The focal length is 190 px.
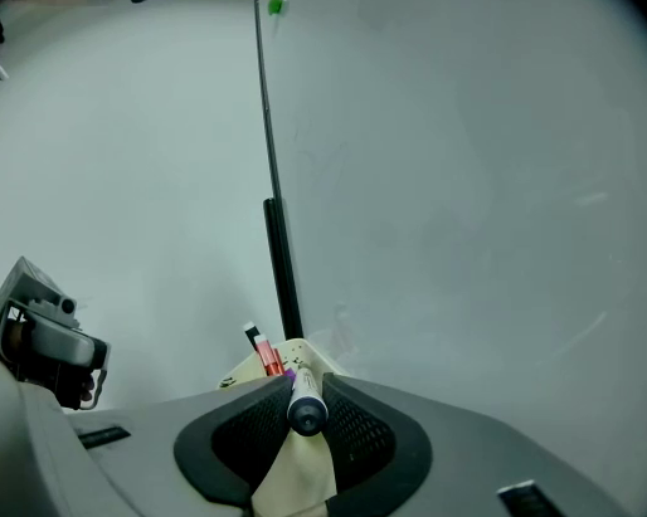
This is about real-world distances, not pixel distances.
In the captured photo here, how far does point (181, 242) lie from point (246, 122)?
1.718ft

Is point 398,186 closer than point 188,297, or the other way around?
point 398,186

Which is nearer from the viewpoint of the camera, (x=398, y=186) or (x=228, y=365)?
(x=398, y=186)

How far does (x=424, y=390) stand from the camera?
6.1 centimetres

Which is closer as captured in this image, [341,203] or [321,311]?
[341,203]

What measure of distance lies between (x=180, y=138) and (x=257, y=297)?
2.121 ft

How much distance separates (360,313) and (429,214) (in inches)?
2.39

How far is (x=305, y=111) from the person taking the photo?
122 mm

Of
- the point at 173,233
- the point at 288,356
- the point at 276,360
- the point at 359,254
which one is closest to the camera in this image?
the point at 359,254

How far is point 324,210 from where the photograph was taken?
4.72 inches

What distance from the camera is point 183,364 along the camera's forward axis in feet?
1.571

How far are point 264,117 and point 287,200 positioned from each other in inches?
5.23

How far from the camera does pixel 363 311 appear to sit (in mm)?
95

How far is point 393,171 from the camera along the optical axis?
6.8cm

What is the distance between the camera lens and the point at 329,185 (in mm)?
110

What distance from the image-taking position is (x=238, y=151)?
626mm

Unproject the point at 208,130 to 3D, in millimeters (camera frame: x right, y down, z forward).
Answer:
(-417, -491, 577)

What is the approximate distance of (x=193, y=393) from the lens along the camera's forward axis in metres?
0.475

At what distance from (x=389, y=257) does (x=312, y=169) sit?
85mm

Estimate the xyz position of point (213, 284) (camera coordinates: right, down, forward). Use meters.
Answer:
(-0.358, 0.081, 0.558)

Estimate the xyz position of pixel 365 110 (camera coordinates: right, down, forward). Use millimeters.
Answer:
(19, -65, 73)

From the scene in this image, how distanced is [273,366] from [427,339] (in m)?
0.147

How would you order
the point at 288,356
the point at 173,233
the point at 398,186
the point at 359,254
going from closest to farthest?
the point at 398,186 < the point at 359,254 < the point at 288,356 < the point at 173,233
